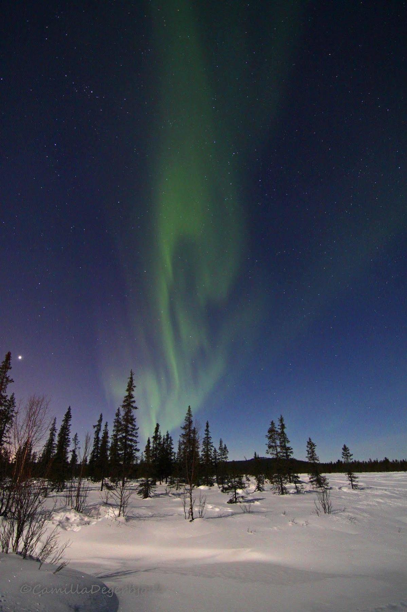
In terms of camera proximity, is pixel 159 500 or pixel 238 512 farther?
pixel 159 500

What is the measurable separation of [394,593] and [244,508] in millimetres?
21929

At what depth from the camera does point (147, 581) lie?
10.8m

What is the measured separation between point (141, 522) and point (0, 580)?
1898 centimetres

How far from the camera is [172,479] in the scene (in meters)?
50.9

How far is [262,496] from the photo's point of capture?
37562 mm

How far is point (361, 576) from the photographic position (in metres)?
10.9

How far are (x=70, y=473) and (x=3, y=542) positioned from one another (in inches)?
1974

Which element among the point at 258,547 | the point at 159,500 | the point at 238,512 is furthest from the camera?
the point at 159,500

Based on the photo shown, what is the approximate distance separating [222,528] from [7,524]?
605 inches

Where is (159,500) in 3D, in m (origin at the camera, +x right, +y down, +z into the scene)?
(-5.22, 23.19, 33.62)

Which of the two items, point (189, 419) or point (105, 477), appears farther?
point (105, 477)

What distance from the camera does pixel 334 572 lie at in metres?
11.4

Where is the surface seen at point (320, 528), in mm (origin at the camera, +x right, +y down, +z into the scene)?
(7957, 15074, 19094)

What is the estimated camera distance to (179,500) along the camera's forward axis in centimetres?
3319

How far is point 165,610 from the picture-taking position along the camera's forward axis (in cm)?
800

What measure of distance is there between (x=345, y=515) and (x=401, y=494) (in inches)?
1193

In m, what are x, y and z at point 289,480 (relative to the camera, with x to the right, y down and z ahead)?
(13.67, 27.75, 44.88)

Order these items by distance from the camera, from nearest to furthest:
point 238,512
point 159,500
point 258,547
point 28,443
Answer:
1. point 28,443
2. point 258,547
3. point 238,512
4. point 159,500

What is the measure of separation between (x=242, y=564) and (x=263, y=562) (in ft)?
3.31

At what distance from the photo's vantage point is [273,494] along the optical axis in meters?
39.5

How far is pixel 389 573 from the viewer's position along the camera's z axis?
11117 mm

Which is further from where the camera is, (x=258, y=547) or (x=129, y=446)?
(x=129, y=446)
